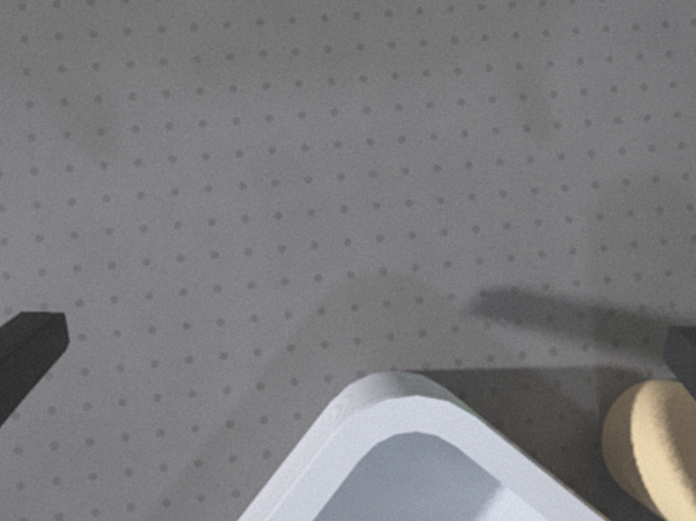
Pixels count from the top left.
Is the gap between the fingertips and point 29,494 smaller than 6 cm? No
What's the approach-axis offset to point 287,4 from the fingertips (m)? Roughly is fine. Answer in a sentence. Counting only the direction the gripper points, point 287,4 is ahead of the jaw tips by 0.07 m.
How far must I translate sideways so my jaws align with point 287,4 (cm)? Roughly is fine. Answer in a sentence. With respect to the gripper tips, the lateral displacement of point 287,4 is 2 cm to the left.
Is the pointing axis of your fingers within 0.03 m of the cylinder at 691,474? No
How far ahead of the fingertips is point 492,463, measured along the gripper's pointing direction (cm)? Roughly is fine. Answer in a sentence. The axial distance from the jaws to point 492,463 is 1 cm.
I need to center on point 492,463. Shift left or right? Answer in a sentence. Horizontally, point 492,463 is offset from the gripper to the right.
